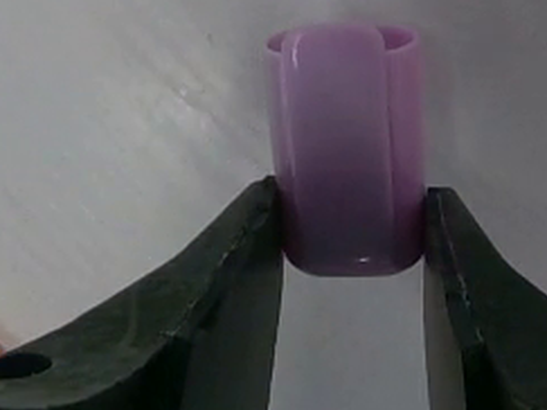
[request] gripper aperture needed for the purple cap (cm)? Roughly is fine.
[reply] 2
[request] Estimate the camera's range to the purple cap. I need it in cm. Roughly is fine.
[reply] 13
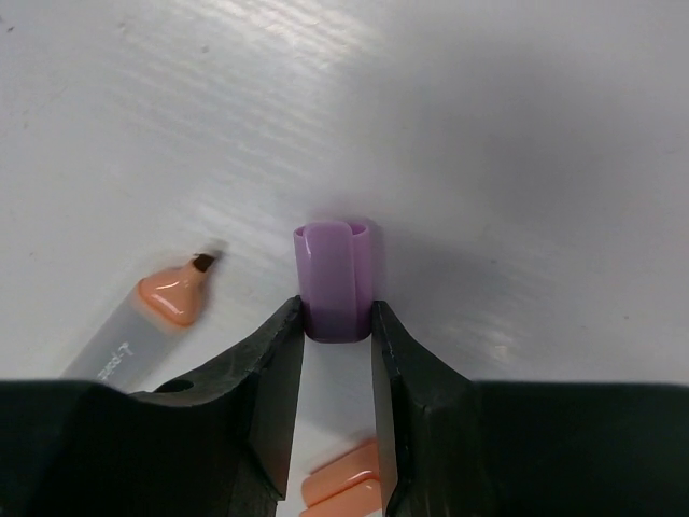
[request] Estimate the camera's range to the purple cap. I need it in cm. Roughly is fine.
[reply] 13
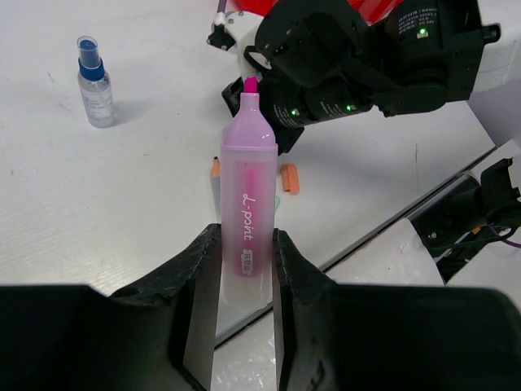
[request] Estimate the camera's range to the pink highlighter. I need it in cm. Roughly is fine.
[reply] 12
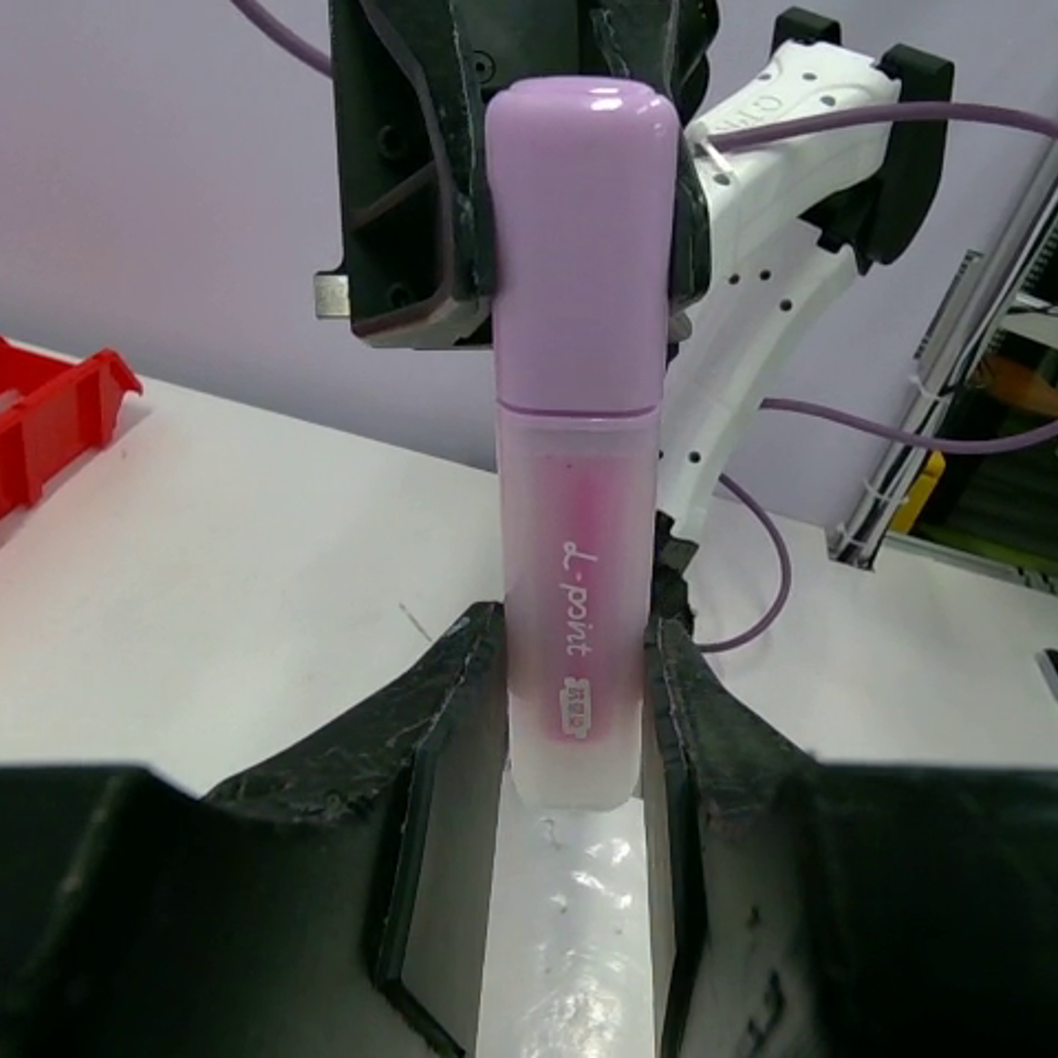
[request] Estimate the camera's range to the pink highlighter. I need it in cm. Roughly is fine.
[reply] 11
